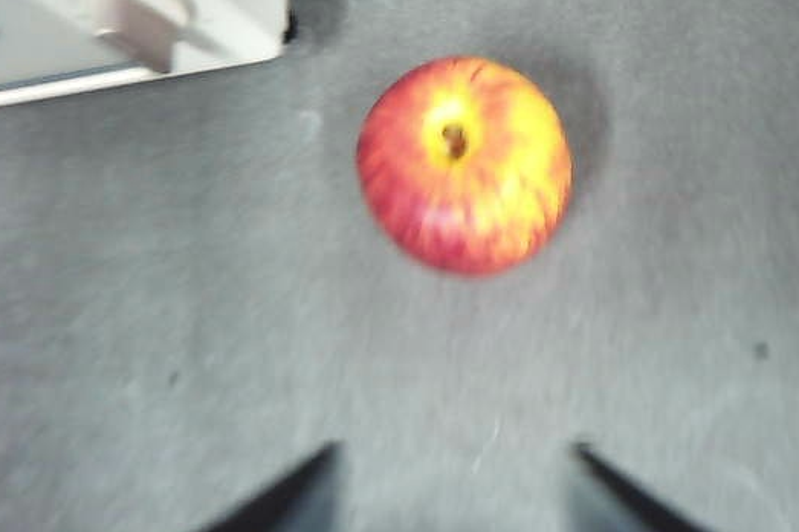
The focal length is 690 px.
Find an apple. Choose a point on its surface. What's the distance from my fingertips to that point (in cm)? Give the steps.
Where the fingertips would meet: pixel (457, 458), depth ≈ 13.4 cm
Apple: pixel (465, 164), depth ≈ 22.5 cm
Forward = object depth − fingertip depth = 22.5 − 13.4 = 9.1 cm
Right of the fingertips ≈ 0.2 cm
Down from the fingertips ≈ -7.9 cm
Distance = √(forward² + right² + down²) = √(9.1² + 0.2² + (-7.9)²) = 12.1 cm
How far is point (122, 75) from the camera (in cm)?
29.6
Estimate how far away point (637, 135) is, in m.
0.273
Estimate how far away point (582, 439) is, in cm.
26.7
